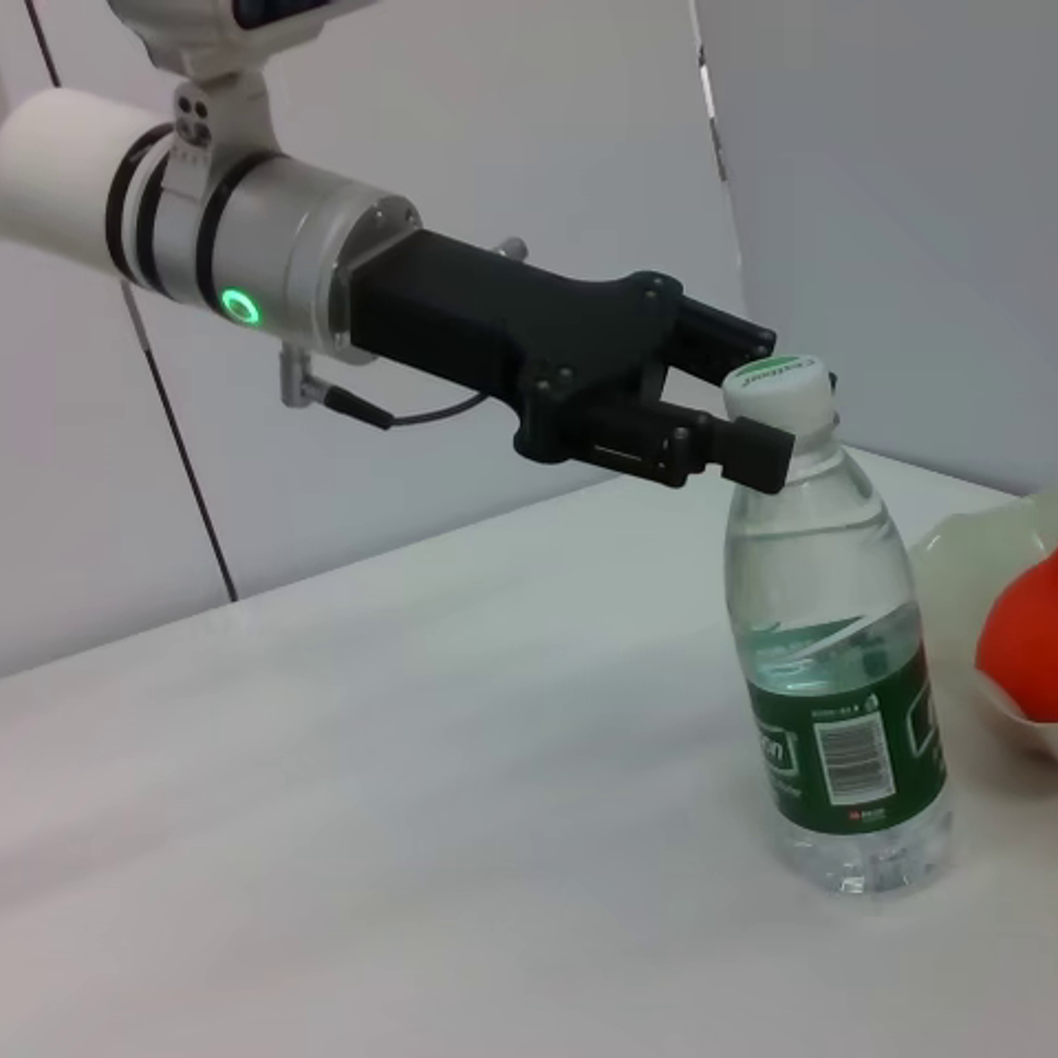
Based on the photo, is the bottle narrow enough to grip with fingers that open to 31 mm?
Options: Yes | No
No
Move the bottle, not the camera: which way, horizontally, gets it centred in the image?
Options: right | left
left
